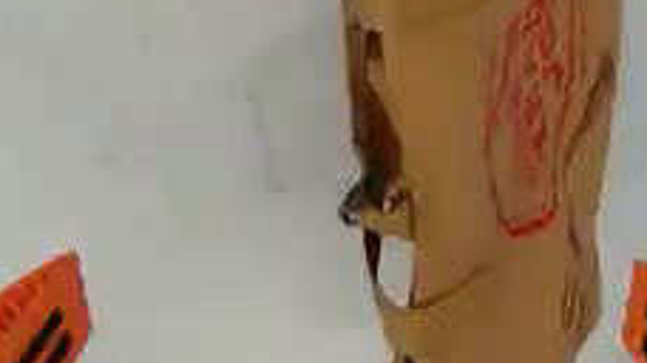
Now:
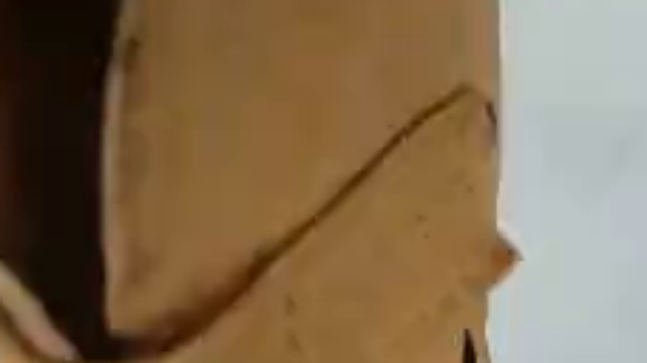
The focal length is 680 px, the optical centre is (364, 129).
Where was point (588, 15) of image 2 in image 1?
hidden
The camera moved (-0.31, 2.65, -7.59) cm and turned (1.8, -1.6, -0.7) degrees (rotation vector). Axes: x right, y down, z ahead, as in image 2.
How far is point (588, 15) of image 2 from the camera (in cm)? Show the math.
Same point in image 1: hidden, so can't triangulate
Depth ~ 57.5 cm
